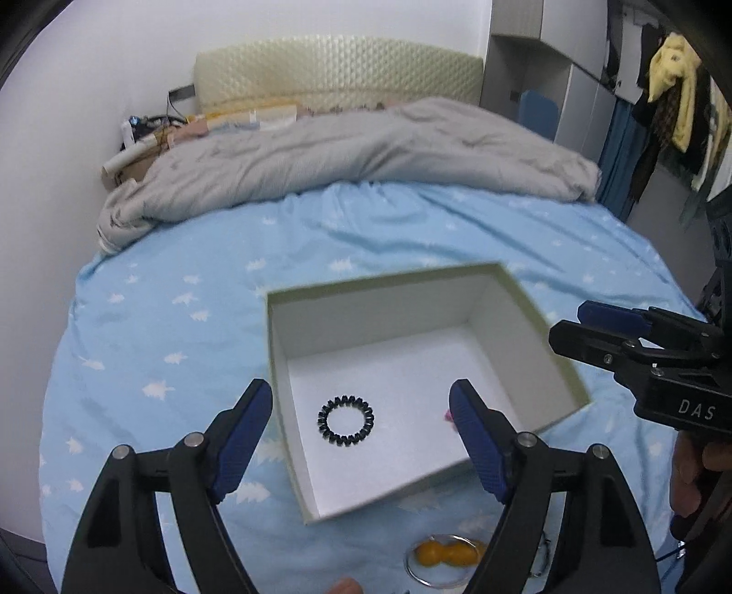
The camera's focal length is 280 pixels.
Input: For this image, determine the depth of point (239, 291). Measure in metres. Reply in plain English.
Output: Seen from the camera, point (239, 291) lies at a depth of 0.378 metres.
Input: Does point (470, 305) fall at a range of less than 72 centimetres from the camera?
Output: Yes
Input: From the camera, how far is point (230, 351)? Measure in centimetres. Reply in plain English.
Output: The camera is separated from point (230, 351) by 31.2 centimetres.
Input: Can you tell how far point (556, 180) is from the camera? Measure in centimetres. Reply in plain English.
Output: The range from the camera to point (556, 180) is 69.6 centimetres.
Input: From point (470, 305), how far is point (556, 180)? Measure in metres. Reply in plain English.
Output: The distance from point (470, 305) to point (556, 180) is 0.760 metres.
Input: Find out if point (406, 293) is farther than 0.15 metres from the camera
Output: Yes
